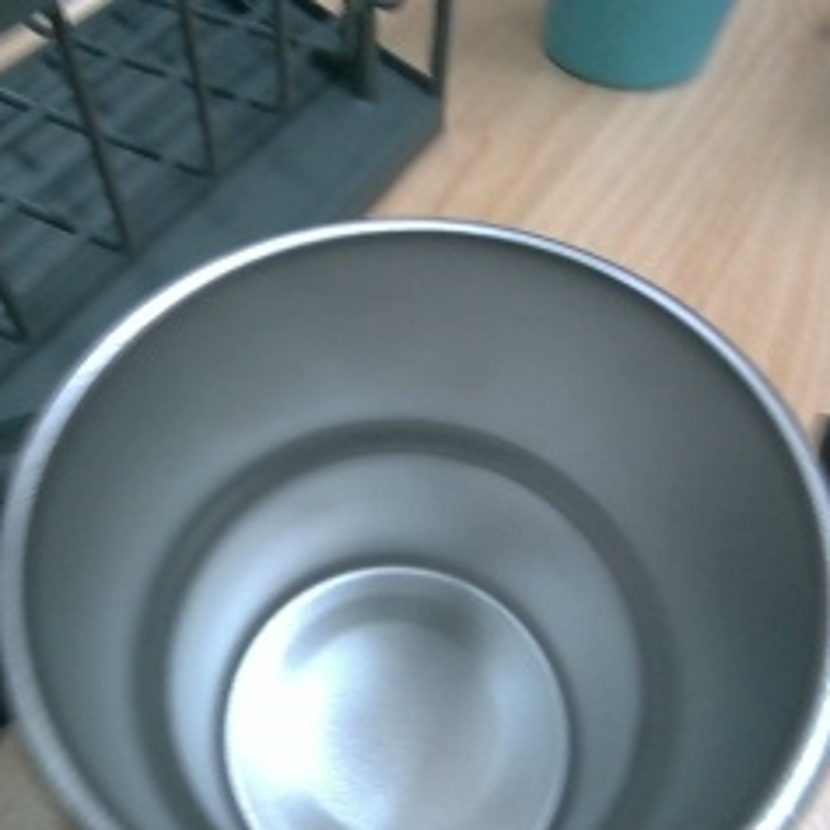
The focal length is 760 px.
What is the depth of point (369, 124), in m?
0.22
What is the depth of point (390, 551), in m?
0.11
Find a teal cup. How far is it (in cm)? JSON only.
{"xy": [621, 43], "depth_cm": 24.7}
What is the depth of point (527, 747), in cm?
11.7
